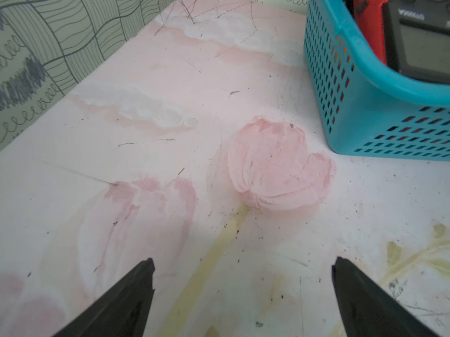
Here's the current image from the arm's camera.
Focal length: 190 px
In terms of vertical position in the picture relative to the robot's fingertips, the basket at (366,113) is further up.
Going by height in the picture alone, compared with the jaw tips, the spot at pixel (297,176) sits higher.
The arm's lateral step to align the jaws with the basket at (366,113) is 9.1 cm to the right.
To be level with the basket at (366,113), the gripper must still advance 8.0 cm.
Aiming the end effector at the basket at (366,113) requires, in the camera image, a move up.
